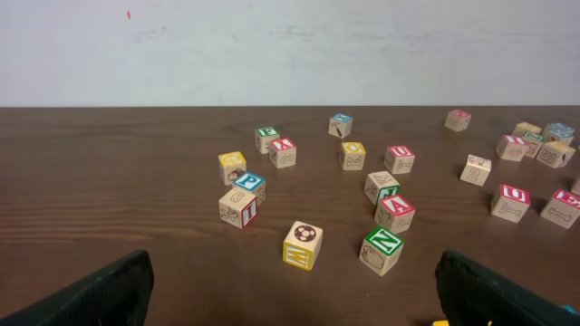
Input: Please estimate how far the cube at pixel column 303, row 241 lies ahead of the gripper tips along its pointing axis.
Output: about 0.145 m
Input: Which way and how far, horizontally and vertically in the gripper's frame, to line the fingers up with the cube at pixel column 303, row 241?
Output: right: 0.011 m and down: 0.115 m
